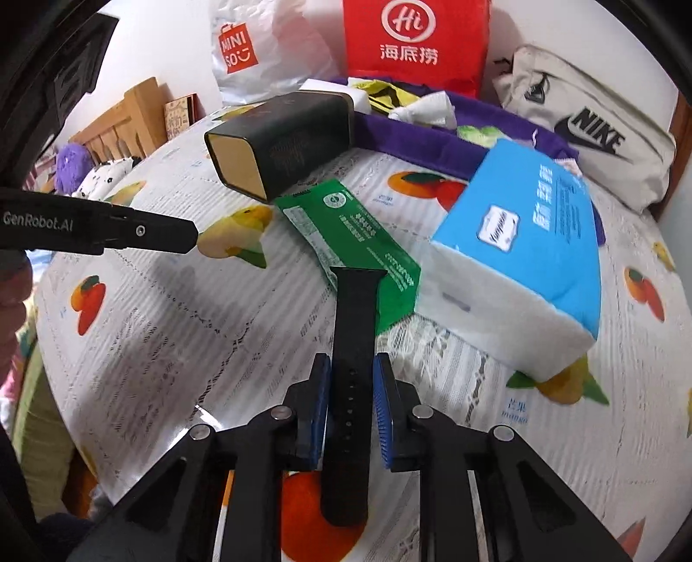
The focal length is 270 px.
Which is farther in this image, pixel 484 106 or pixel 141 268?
pixel 484 106

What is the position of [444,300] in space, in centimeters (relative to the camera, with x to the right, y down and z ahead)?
(4.4, 0.3, 12.1)

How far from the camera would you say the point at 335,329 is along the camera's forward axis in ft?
0.44

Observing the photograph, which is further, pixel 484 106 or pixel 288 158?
pixel 484 106

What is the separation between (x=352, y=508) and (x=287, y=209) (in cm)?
18.8

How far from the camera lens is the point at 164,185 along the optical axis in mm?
245

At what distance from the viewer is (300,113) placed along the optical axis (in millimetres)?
175

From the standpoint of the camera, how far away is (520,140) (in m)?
0.26

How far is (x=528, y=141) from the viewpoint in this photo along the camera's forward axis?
0.859 feet

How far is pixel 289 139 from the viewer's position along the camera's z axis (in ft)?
0.58

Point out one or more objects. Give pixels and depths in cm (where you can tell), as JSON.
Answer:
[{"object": "wooden rack", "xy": [126, 121]}, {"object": "green packet", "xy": [358, 241], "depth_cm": 17.0}, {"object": "black watch strap", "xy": [353, 328], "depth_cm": 13.6}]

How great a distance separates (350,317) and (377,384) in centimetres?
4.5

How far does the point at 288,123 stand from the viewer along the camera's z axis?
6.71 inches

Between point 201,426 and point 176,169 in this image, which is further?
point 176,169

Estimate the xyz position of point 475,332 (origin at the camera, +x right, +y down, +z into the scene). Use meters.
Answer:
(0.062, 0.019, 0.122)

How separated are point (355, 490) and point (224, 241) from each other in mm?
181

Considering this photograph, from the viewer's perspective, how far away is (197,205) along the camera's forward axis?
213 millimetres

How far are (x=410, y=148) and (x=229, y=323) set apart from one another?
214mm
